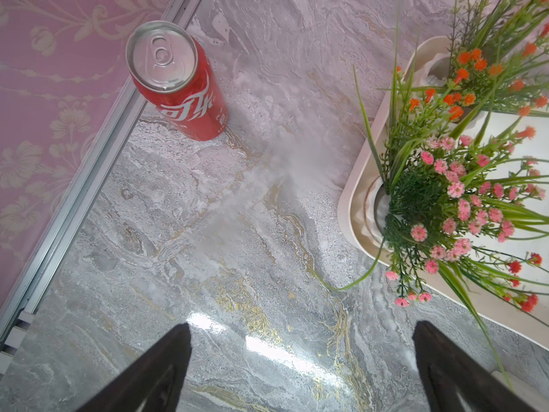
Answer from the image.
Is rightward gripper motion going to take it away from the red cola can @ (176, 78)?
Yes.

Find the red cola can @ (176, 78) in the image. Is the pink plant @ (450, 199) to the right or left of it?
Right.

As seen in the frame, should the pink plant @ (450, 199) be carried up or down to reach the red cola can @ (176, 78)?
Up.

